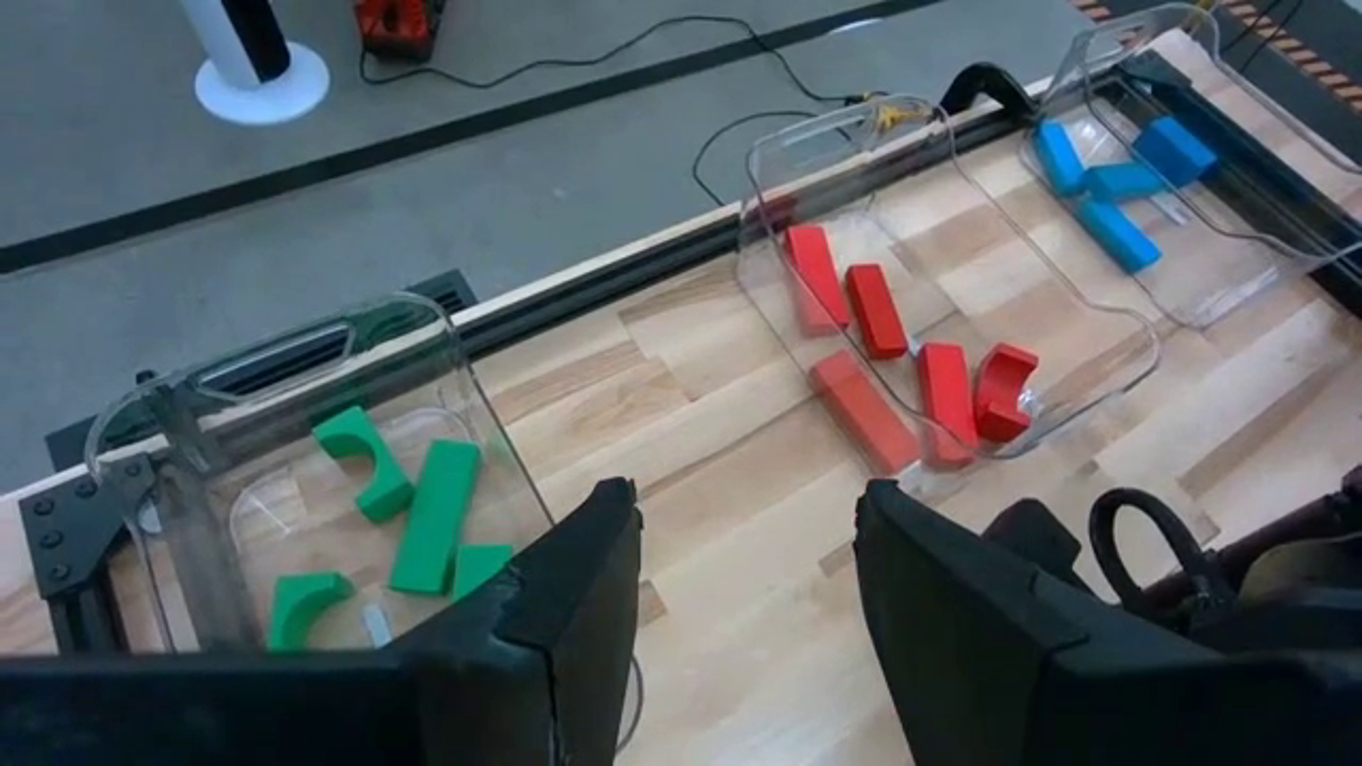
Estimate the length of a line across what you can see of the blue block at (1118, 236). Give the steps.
True size: about 7.5 cm
Edge pixels: (1084, 200), (1146, 265)
Size in the image = sqrt((1146 - 1084)^2 + (265 - 200)^2) = 90 px
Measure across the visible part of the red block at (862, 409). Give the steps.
True size: about 9.0 cm
Edge pixels: (825, 360), (905, 467)
Size in the image = sqrt((905 - 825)^2 + (467 - 360)^2) = 134 px
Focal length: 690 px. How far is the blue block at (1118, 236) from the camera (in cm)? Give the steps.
Distance from the camera = focal length * true size / size in the image = 690 * 7.5 / 90 = 57.5 cm
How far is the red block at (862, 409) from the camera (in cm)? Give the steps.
Distance from the camera = focal length * true size / size in the image = 690 * 9.0 / 134 = 46.3 cm
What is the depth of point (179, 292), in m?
1.401
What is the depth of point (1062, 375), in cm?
52.3
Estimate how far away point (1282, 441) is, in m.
0.519
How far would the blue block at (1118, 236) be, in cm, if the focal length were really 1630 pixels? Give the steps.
Distance from the camera = focal length * true size / size in the image = 1630 * 7.5 / 90 = 135.8 cm
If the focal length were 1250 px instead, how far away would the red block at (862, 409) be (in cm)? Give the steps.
Distance from the camera = focal length * true size / size in the image = 1250 * 9.0 / 134 = 84.0 cm
